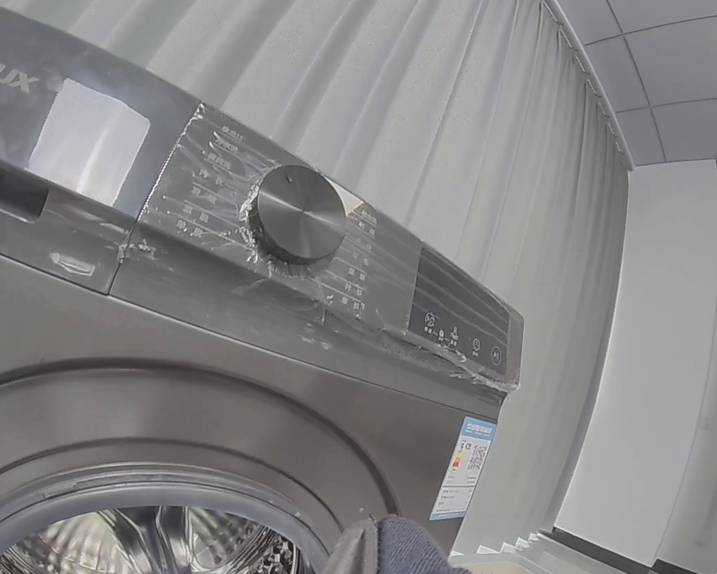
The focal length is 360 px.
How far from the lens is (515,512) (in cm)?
148.5

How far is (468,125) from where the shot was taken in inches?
45.16

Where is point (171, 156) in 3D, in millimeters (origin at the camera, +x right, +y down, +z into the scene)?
(-99, -71, 174)

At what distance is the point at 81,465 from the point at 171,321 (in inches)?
3.92

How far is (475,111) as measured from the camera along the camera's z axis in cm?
117.1

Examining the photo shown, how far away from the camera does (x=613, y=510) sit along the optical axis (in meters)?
1.596

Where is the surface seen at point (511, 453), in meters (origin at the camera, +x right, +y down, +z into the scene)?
(0.683, 0.732, 1.392)

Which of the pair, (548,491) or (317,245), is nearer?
(317,245)

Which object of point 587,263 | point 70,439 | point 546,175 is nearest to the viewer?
point 70,439

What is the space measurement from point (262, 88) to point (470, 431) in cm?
80.7

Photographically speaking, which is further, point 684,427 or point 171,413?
point 684,427

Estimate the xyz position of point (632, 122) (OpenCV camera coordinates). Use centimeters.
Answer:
(192.1, -124.8, 205.0)

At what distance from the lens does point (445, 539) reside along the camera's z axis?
313 millimetres

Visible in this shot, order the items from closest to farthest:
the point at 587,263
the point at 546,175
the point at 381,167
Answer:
the point at 381,167, the point at 546,175, the point at 587,263

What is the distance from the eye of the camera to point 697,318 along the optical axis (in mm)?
1702

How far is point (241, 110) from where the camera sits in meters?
0.734

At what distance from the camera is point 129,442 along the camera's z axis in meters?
0.170

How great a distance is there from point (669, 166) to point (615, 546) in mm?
2784

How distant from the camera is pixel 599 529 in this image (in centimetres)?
160.3

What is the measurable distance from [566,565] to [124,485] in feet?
7.556

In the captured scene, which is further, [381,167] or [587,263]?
[587,263]

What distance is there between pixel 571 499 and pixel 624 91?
2726mm

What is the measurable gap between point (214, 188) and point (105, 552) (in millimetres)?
533
